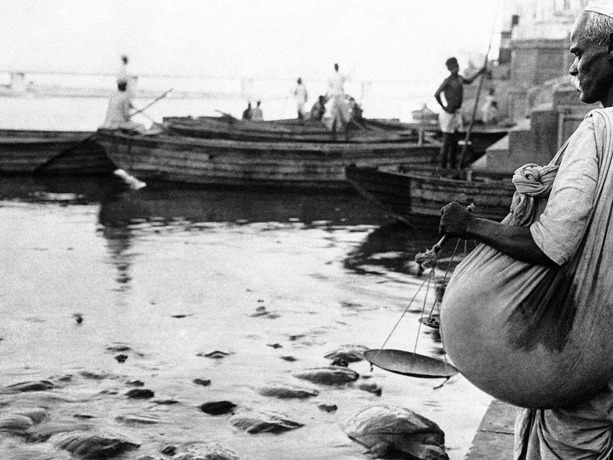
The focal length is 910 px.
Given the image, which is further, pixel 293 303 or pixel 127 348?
pixel 293 303

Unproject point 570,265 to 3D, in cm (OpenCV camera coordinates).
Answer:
(70, 9, 243)

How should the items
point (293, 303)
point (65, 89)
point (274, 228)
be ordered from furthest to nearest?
point (65, 89)
point (274, 228)
point (293, 303)

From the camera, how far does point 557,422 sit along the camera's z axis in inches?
103

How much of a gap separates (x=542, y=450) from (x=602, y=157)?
0.88 m

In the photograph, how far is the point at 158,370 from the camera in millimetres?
6793

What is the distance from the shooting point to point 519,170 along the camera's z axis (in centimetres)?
255

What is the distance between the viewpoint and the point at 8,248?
12.4 metres

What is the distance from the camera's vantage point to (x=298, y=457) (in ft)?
17.1

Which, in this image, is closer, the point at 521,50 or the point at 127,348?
the point at 127,348

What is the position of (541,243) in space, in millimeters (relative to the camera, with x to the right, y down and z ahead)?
(615, 34, 2397)

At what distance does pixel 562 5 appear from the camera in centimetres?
2735

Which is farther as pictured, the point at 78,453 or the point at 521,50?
the point at 521,50

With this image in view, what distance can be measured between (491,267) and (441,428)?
3.41 m

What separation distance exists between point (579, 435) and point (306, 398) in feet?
12.2

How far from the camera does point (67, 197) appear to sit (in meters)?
19.1

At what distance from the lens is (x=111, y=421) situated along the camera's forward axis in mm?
5655

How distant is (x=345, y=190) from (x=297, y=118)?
993 centimetres

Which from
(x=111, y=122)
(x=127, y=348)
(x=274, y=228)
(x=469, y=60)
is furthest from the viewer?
(x=469, y=60)

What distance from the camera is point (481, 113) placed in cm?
2730

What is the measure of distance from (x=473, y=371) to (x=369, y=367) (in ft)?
14.8

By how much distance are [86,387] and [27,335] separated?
5.45ft

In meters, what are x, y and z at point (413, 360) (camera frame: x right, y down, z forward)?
(0.51, 0.62, 4.39)
